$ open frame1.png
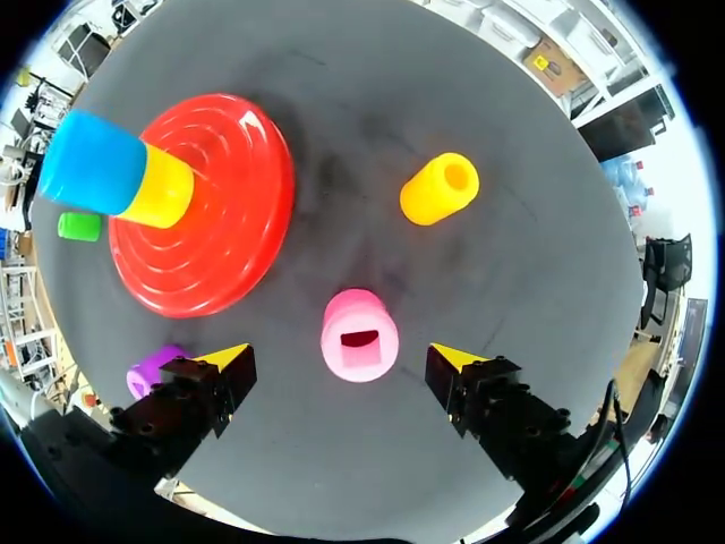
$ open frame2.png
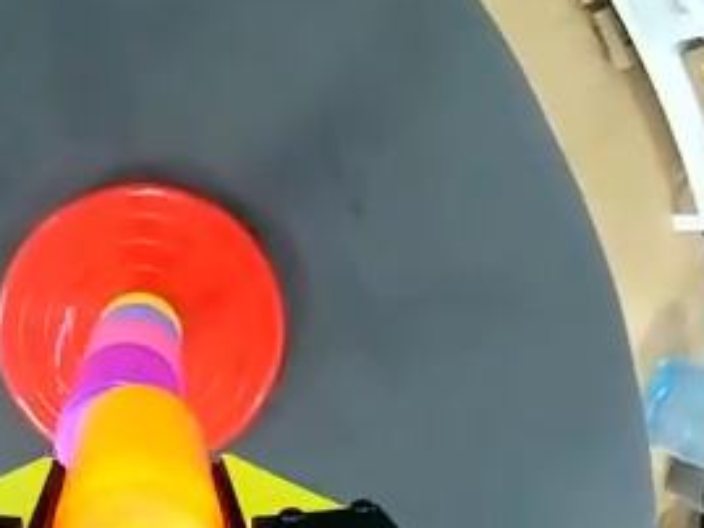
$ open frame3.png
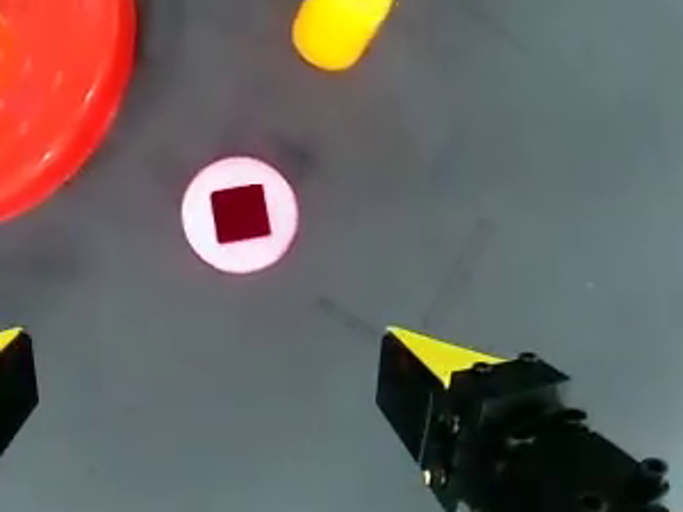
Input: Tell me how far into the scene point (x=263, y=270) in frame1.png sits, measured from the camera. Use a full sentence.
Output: The range from the camera to point (x=263, y=270) in frame1.png is 144 millimetres.
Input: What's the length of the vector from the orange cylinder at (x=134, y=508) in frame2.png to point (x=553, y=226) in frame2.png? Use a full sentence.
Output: The direct distance between the orange cylinder at (x=134, y=508) in frame2.png and point (x=553, y=226) in frame2.png works out to 396 millimetres.
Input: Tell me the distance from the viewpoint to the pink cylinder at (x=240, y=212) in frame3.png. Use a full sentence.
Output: The pink cylinder at (x=240, y=212) in frame3.png has a depth from the camera of 147 millimetres.
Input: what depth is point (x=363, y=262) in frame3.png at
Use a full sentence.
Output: Along the camera's viewing axis, point (x=363, y=262) in frame3.png is 208 millimetres out.
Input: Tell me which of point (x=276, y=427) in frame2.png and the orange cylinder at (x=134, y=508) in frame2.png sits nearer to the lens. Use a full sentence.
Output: Between point (x=276, y=427) in frame2.png and the orange cylinder at (x=134, y=508) in frame2.png, the lens is nearest to the orange cylinder at (x=134, y=508) in frame2.png.
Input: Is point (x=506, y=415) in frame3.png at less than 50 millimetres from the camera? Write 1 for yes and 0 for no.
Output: 0
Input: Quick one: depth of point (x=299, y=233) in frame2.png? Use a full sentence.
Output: The camera depth at point (x=299, y=233) in frame2.png is 344 millimetres.
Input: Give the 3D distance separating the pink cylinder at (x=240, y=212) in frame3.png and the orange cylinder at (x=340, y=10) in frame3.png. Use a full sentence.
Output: The actual distance between the pink cylinder at (x=240, y=212) in frame3.png and the orange cylinder at (x=340, y=10) in frame3.png is close to 79 millimetres.
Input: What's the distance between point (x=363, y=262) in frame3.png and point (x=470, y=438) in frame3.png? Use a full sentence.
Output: As the crow flies, point (x=363, y=262) in frame3.png to point (x=470, y=438) in frame3.png is 135 millimetres.
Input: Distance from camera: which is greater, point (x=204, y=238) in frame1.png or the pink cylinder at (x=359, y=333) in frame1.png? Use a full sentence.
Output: Between point (x=204, y=238) in frame1.png and the pink cylinder at (x=359, y=333) in frame1.png, the greater distance from the camera belongs to point (x=204, y=238) in frame1.png.
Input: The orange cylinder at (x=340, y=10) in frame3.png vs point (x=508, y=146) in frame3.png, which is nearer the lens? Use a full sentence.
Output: Checking the orange cylinder at (x=340, y=10) in frame3.png against point (x=508, y=146) in frame3.png, the one with less depth is the orange cylinder at (x=340, y=10) in frame3.png.
